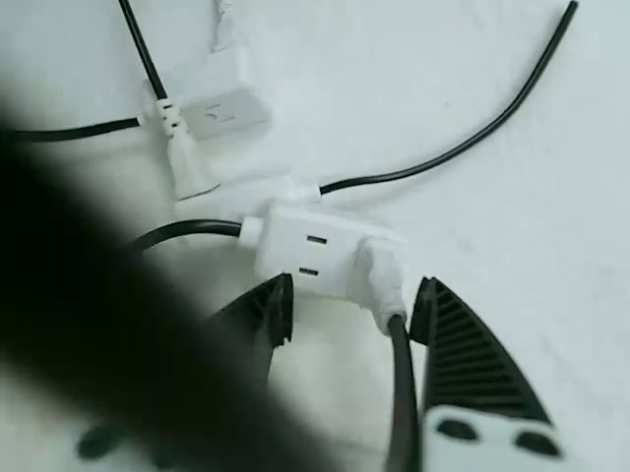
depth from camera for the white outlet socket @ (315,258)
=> The white outlet socket @ (315,258) sits 5.9 inches from the camera.
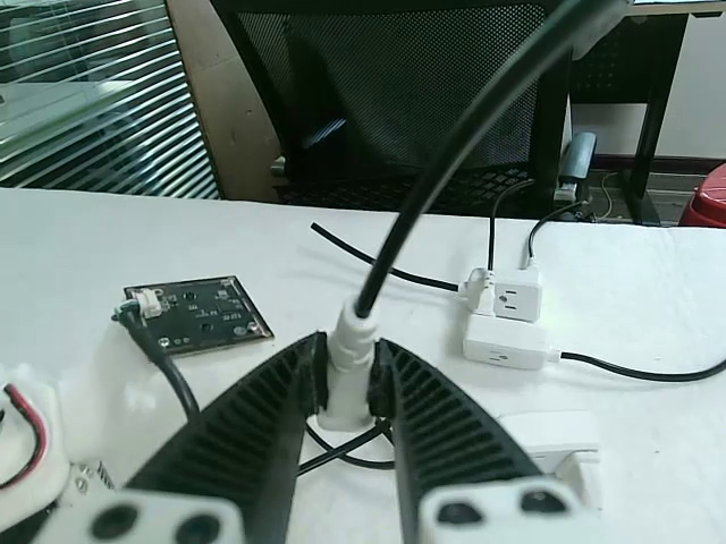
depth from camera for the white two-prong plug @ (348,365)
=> The white two-prong plug @ (348,365) sits 5.0 inches from the camera.
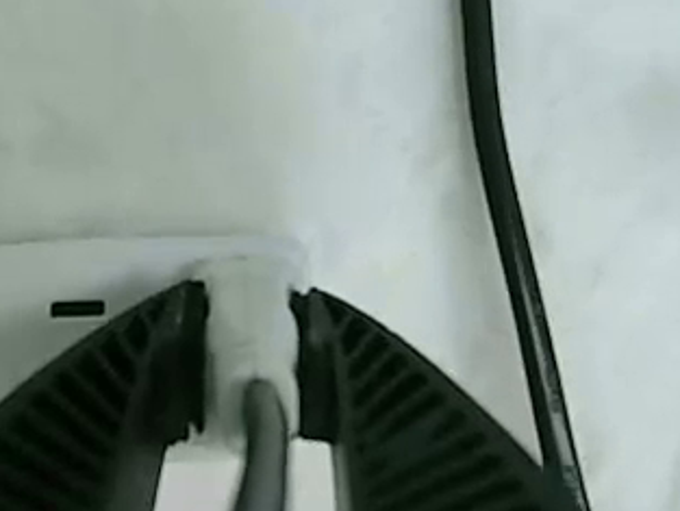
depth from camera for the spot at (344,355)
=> The spot at (344,355) sits 4.7 inches from the camera.
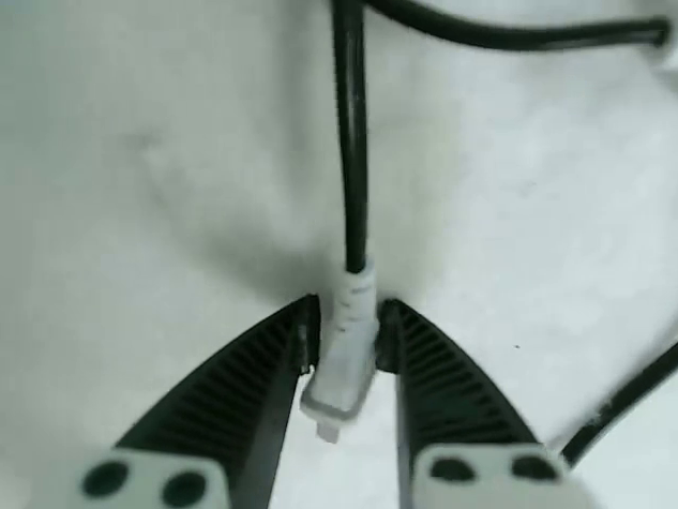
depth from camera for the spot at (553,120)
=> The spot at (553,120) sits 4.1 inches from the camera.
